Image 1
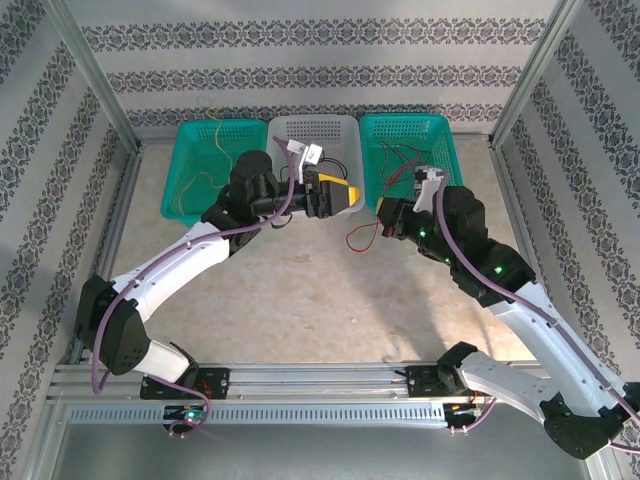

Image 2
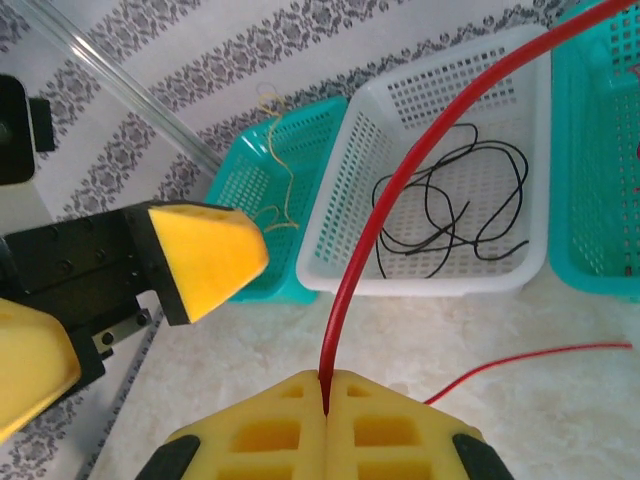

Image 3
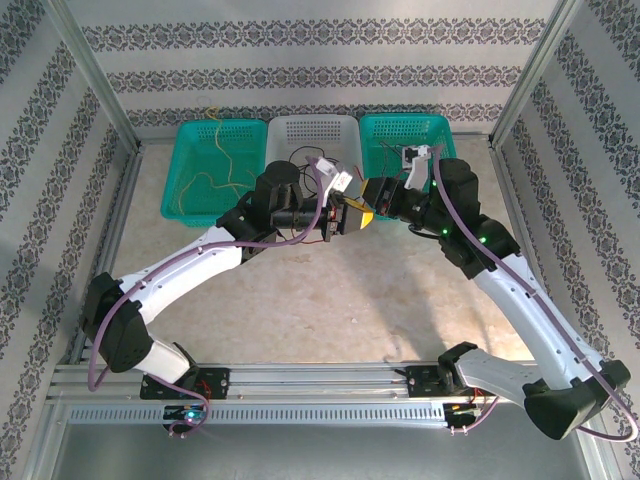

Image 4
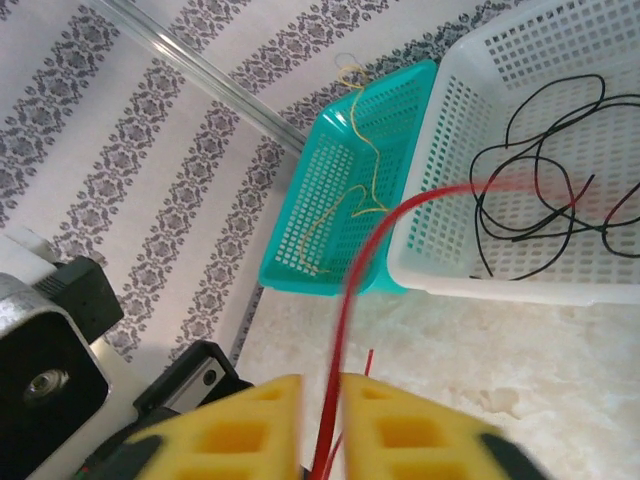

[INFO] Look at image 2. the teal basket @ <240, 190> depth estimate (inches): 29.0
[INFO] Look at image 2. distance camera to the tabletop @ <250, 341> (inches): 23.6
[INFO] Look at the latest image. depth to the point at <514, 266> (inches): 17.0
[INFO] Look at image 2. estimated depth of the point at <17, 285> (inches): 5.9
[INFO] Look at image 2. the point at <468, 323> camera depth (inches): 16.8
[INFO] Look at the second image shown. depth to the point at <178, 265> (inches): 7.2
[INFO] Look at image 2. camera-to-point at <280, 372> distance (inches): 21.1
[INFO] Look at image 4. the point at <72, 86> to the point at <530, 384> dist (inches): 31.8
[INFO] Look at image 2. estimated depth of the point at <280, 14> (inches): 23.4
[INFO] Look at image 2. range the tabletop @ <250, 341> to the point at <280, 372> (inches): 3.4
